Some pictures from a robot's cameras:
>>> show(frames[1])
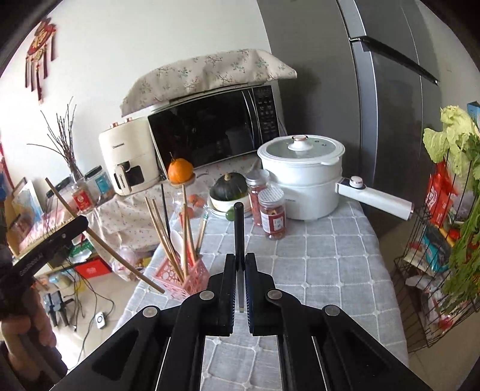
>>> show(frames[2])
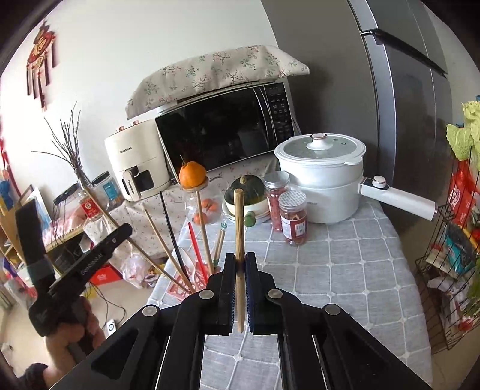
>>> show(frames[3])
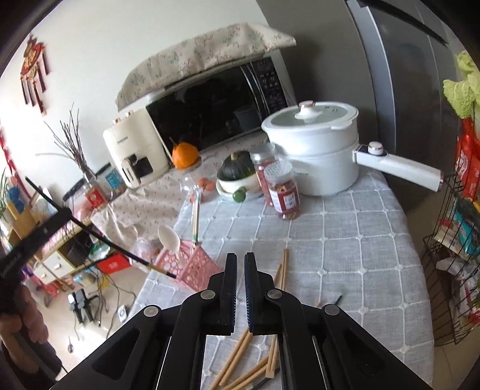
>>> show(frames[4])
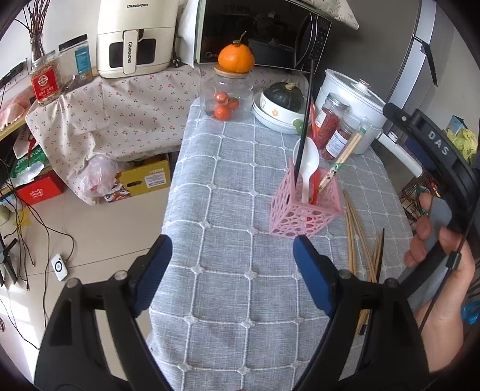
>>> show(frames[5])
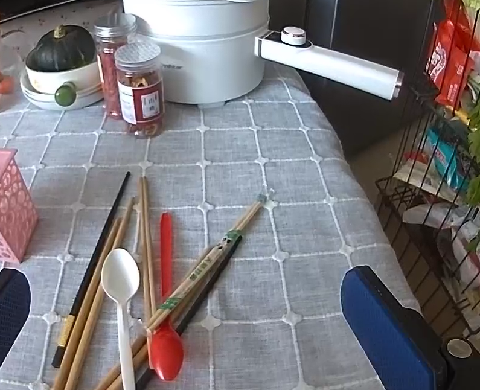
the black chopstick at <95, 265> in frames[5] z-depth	341 millimeters
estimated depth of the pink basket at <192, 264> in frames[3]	281 millimeters
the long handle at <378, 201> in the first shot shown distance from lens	335 millimeters
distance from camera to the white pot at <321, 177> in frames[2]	351 millimeters
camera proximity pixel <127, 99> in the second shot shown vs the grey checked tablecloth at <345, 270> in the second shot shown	the grey checked tablecloth at <345, 270> in the second shot shown
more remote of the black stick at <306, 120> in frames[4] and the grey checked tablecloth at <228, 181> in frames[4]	the grey checked tablecloth
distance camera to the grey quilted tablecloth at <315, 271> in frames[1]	351 millimeters
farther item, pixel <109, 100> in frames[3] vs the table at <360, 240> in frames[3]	pixel <109, 100> in frames[3]
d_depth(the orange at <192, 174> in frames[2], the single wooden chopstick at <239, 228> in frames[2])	368 millimeters
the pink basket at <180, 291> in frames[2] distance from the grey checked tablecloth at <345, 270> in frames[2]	318 millimeters
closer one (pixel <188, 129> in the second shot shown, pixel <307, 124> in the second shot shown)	pixel <188, 129> in the second shot shown
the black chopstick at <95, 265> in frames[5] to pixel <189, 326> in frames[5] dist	113 millimeters
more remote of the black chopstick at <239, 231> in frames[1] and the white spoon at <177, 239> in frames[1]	the white spoon
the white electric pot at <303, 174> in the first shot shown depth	386 millimeters
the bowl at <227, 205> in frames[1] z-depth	497 millimeters
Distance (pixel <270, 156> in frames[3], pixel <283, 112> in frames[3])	178 millimeters
